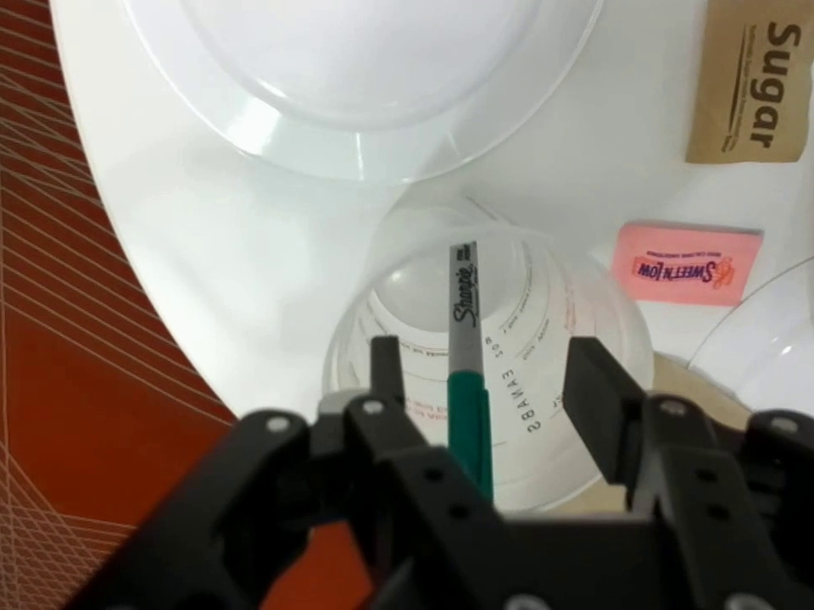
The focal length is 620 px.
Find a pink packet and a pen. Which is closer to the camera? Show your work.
Pink packet: pixel (678, 265), depth ≈ 27.8 cm
Pen: pixel (467, 395), depth ≈ 19.4 cm
Depths: 19.4 < 27.8
Answer: pen
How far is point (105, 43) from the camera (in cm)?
24.1
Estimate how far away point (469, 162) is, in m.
0.26
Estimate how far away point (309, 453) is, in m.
0.12
